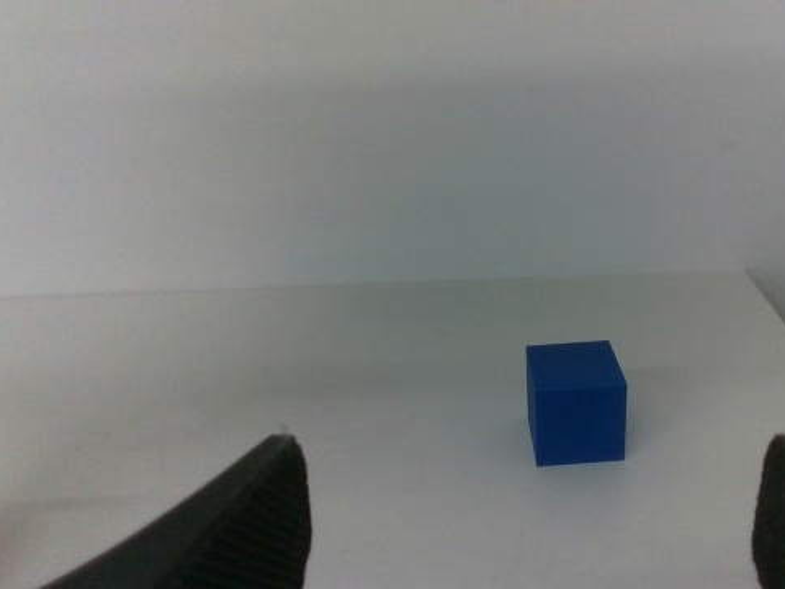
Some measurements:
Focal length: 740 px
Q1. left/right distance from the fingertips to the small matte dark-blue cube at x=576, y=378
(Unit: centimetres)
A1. right 3.6 cm

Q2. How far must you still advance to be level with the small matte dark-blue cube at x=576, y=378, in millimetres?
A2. ~257 mm

